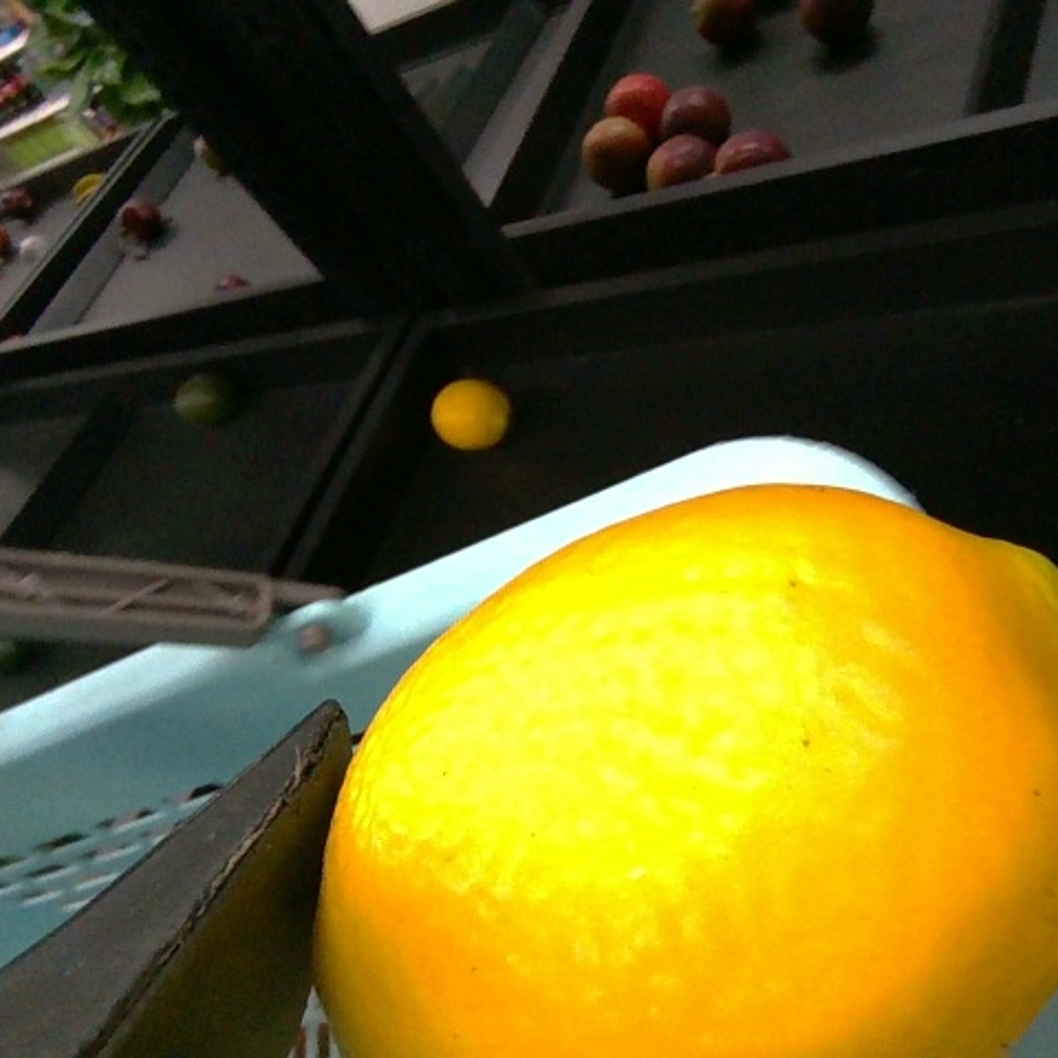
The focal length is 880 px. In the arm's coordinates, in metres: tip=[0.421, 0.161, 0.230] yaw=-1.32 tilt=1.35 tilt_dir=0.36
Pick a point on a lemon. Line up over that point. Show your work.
Lemon: at (697, 816)
Spot straight below the gripper: (680, 736)
Error right in the picture ≈ 0.009 m
Error up in the picture ≈ -0.024 m
Picture right, in the arm's axes = (cos(yaw), sin(yaw)) = (cos(-1.32), sin(-1.32)) = (0.248, -0.969)
Picture up, in the arm's axes = (-sin(yaw), cos(yaw)) = (0.969, 0.248)
Move = error right * picture right + error up * picture up = 0.009 * (0.248, -0.969) + (-0.024) * (0.969, 0.248) = (-0.021, -0.015) m
Goal = tip + move = (0.421, 0.161) + (-0.021, -0.015) = (0.400, 0.146) m
Length of the move = sqrt((-0.021)^2 + (-0.015)^2) = 0.026 m
Already lined up (within 0.02 m)? 0.026 >= 0.02, so no
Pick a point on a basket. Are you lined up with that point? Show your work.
Basket: at (168, 706)
Spot straight below the gripper: (680, 736)
Error right in the picture ≈ -0.131 m
Error up in the picture ≈ 0.058 m
Picture right, in the arm's axes = (cos(yaw), sin(yaw)) = (cos(-1.32), sin(-1.32)) = (0.248, -0.969)
Picture up, in the arm's axes = (-sin(yaw), cos(yaw)) = (0.969, 0.248)
Move = error right * picture right + error up * picture up = -0.131 * (0.248, -0.969) + 0.058 * (0.969, 0.248) = (0.024, 0.141) m
Goal = tip + move = (0.421, 0.161) + (0.024, 0.141) = (0.445, 0.302) m
Length of the move = sqrt(0.024^2 + 0.141^2) = 0.143 m
Lined up (within 0.02 m)? 0.143 >= 0.02, so no
